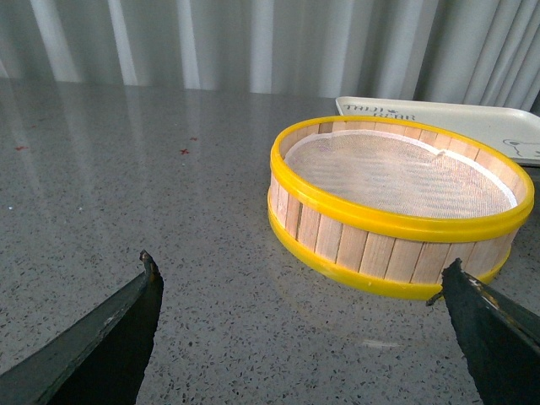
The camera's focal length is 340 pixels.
| distance between the grey speckled tabletop located at (126, 186) and the point at (414, 288) | 11.7 inches. |
| the point at (39, 284) depth | 9.4 inches. |
| est. distance the point at (32, 344) to the point at (39, 284) | 2.1 inches. |
| distance from camera to the point at (397, 150) | 15.5 inches. |
| distance camera to the grey speckled tabletop located at (126, 186) | 14.3 inches. |
